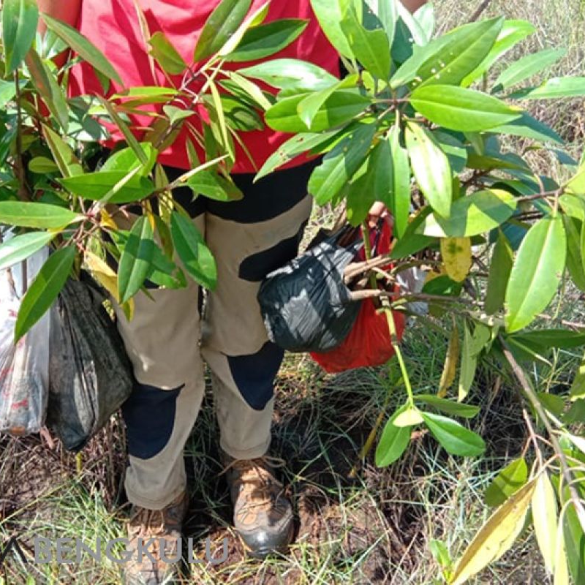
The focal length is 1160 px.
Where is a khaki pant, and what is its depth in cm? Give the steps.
Location: (210, 336)
Edges: (144, 507), (276, 172)
Size in the image = √((276 − 144)² + (507 − 172)²) = 360 px
Physical size ≈ 73.7 cm
Depth = focal length × physical size / size in the image = 1160 × 73.7 / 360 = 237.5 cm
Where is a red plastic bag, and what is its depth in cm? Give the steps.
Location: (366, 324)
Edges: (354, 368), (390, 224)
Size in the image = √((390 − 354)² + (368 − 224)²) = 148 px
Physical size ≈ 29.1 cm
Depth = focal length × physical size / size in the image = 1160 × 29.1 / 148 = 228.1 cm
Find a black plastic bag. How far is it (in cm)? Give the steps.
Location: (83, 364)
Edges: (80, 448), (85, 273)
Size in the image = √((85 − 80)² + (448 − 273)²) = 175 px
Physical size ≈ 34.2 cm
Depth = focal length × physical size / size in the image = 1160 × 34.2 / 175 = 226.7 cm
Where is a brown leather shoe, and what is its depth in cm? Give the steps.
Location: (259, 506)
Edges: (243, 460), (274, 552)
Size in the image = √((274 − 243)² + (552 − 460)²) = 97 px
Physical size ≈ 22.0 cm
Depth = focal length × physical size / size in the image = 1160 × 22.0 / 97 = 263.1 cm
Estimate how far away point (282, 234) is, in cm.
225.4
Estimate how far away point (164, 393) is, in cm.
239.0
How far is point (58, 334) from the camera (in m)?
2.227
